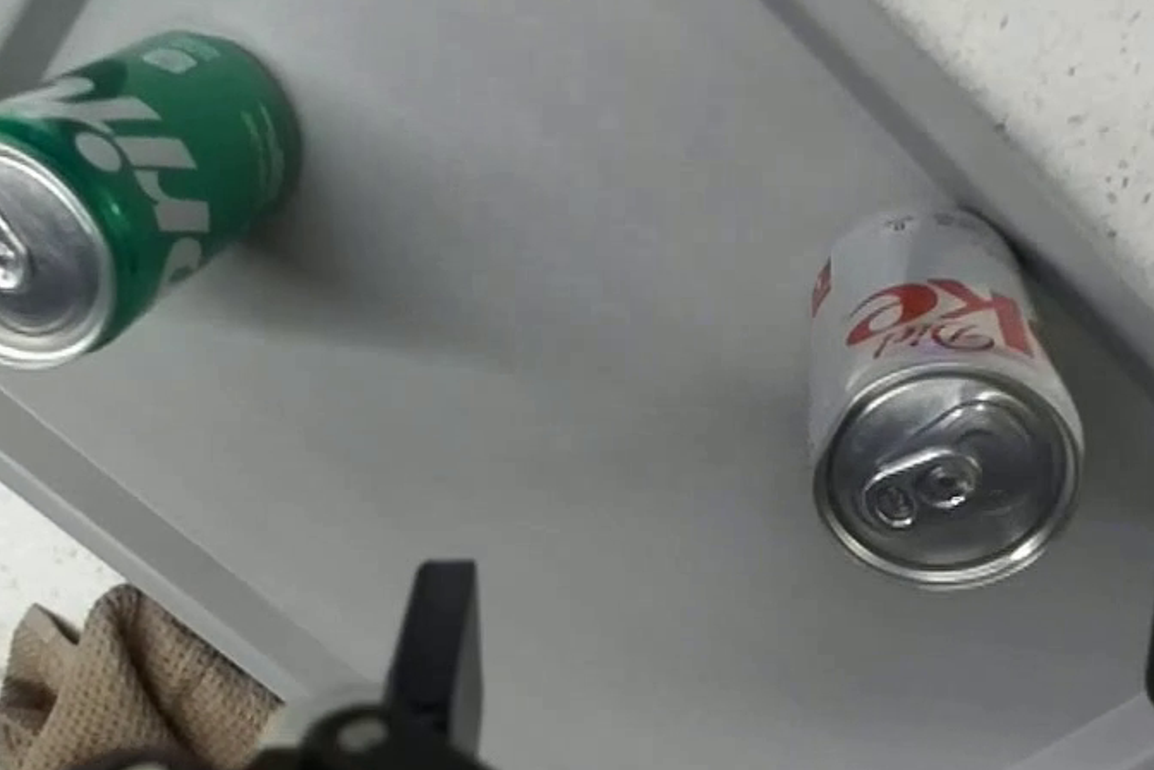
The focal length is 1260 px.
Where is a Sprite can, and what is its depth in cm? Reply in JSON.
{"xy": [85, 189], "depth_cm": 26.0}
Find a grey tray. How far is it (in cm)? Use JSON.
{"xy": [481, 375], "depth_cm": 38.1}
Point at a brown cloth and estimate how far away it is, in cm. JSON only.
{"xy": [131, 688], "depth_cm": 42.4}
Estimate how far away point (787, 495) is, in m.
0.381
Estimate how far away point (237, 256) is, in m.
0.378
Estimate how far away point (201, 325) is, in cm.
39.2
